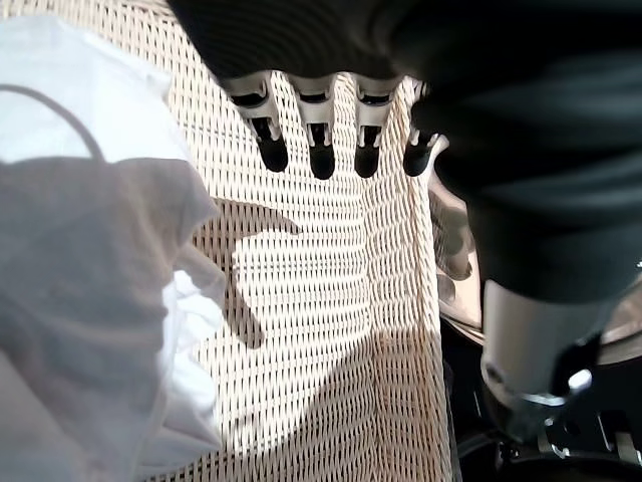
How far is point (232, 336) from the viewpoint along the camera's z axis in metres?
0.228

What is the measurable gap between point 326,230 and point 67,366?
0.206m

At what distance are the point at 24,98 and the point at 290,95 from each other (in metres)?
0.189

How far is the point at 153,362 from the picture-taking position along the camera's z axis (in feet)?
0.628

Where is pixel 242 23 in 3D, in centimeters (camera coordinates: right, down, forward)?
(-1.9, -5.3, 7.1)

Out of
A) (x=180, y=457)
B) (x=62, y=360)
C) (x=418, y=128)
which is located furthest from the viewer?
(x=180, y=457)

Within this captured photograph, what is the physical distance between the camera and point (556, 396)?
0.107 metres

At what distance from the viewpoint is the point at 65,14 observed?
0.195 meters

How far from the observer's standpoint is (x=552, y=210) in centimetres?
6.0

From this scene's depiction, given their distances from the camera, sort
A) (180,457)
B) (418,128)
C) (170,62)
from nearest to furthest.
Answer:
(418,128) < (180,457) < (170,62)

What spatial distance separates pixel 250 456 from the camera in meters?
0.224

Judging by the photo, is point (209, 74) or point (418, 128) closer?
point (418, 128)

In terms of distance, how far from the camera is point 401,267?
29.0cm

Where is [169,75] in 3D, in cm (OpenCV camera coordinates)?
(-11.5, -13.2, 22.8)

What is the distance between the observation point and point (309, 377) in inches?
10.32

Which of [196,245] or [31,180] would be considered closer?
[31,180]

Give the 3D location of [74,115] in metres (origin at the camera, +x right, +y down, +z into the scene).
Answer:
(-0.150, -0.084, 0.185)

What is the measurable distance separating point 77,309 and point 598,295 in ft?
0.732

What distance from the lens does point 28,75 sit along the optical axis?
0.574ft

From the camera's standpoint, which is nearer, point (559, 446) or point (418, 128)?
point (418, 128)

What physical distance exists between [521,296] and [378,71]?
0.071 meters

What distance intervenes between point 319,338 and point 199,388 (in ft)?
0.336

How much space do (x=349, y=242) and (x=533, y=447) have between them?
0.829 feet
